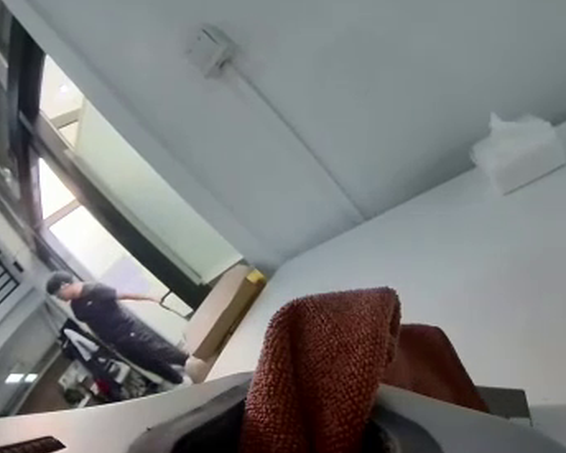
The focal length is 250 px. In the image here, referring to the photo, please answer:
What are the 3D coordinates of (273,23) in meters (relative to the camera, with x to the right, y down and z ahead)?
(-0.017, -0.388, 0.411)

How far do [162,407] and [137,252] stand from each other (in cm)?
162.7

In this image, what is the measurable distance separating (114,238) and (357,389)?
1762mm

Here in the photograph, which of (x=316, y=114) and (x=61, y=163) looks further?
(x=61, y=163)

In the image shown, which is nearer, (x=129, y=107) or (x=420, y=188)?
(x=420, y=188)

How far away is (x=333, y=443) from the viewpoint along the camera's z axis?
5.7 centimetres

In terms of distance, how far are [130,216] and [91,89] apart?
0.95 m

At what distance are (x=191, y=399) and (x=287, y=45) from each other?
0.54m

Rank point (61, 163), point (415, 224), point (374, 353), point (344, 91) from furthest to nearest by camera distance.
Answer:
point (61, 163) → point (344, 91) → point (415, 224) → point (374, 353)

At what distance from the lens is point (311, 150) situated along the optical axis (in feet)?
1.75

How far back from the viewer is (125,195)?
4.376 feet

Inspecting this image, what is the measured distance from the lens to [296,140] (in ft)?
1.73

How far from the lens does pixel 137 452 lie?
4.0cm

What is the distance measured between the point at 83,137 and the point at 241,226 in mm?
1290

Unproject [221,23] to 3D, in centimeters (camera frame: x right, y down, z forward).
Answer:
(-12.6, -42.0, 43.6)

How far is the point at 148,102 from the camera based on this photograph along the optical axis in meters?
0.59

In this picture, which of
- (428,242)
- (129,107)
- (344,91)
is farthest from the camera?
(129,107)

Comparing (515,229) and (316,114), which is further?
(316,114)

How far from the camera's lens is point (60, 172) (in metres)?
1.31

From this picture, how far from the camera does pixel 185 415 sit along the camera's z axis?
0.06 meters

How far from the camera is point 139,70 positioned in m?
0.54

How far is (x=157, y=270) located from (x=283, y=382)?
5.270 ft

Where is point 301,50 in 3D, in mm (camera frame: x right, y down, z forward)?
(35, -336, 425)
